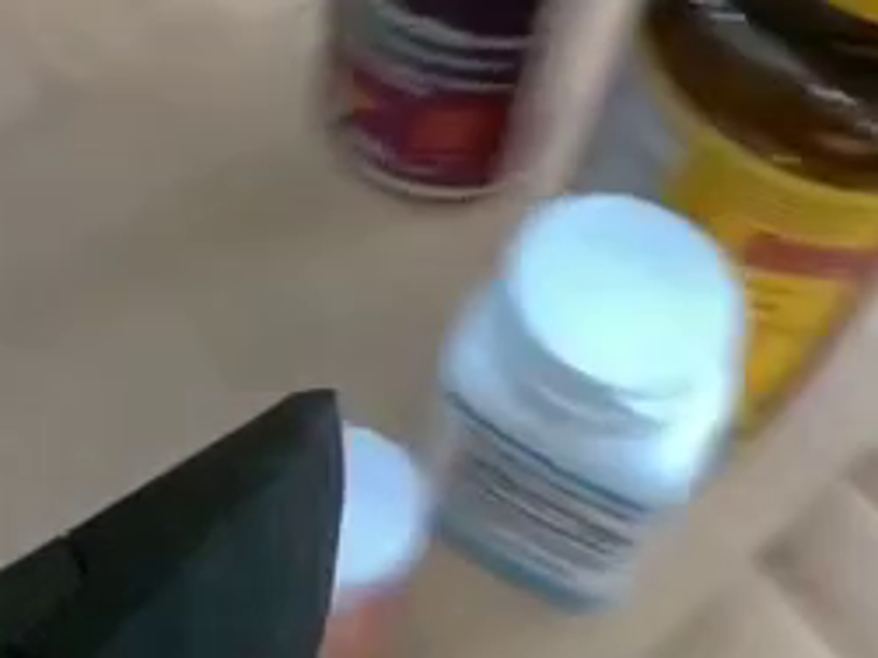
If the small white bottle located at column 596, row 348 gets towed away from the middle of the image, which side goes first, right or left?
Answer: Right
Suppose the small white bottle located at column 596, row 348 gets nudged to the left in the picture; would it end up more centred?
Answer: Yes
